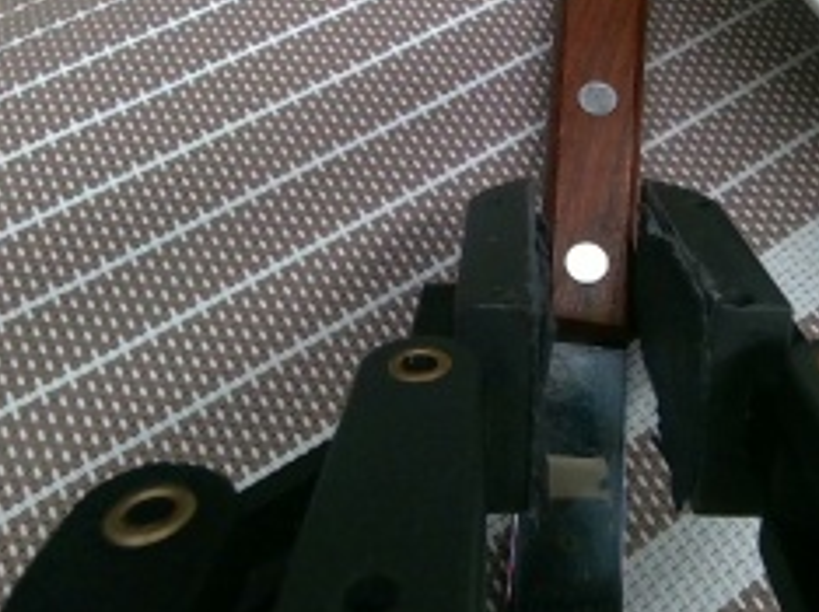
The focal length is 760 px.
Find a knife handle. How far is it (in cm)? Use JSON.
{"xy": [589, 201], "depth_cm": 9.7}
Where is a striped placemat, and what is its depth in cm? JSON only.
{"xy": [173, 117], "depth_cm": 12.3}
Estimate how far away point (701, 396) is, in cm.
7.4
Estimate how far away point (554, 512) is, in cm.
8.2
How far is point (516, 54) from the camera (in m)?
0.130
